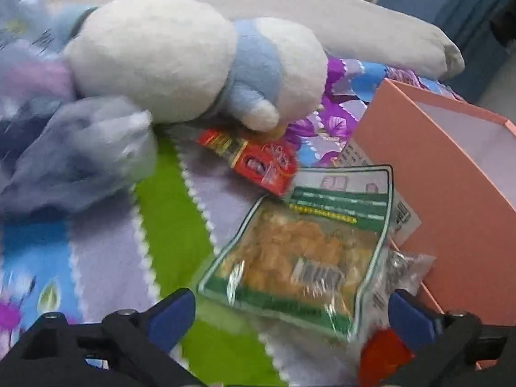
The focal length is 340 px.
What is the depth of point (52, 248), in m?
0.16
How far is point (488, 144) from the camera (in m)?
0.45
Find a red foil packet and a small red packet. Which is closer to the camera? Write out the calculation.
Red foil packet: at (379, 358), depth ≈ 16.0 cm
Small red packet: at (257, 159), depth ≈ 25.1 cm
Compare the depths: 16.0 < 25.1
Answer: red foil packet
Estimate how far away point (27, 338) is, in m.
0.07
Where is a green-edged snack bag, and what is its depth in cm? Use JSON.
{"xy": [307, 254], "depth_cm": 21.0}
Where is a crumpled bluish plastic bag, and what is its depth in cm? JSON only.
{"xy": [21, 134], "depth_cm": 13.1}
